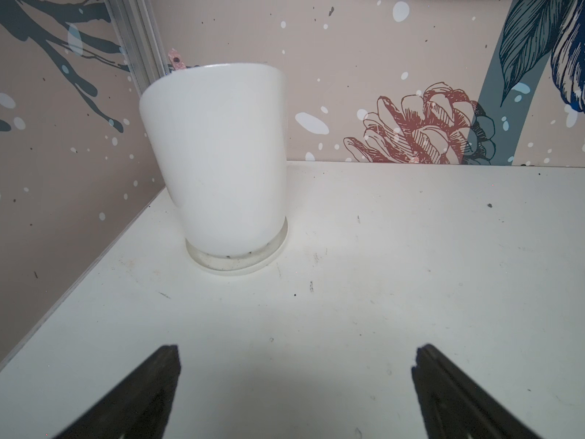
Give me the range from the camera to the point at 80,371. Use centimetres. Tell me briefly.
Its depth is about 19.5 cm.
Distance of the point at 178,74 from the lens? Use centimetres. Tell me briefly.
Looks like 15.1 cm.
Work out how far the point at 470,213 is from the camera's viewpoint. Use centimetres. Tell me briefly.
31.6 cm or so.
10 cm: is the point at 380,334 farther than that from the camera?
yes
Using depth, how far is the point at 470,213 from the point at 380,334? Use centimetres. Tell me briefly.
21.7 cm or so.
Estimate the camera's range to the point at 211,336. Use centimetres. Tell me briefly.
21.1 cm.
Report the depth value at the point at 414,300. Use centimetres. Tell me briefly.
That's 22.6 cm.
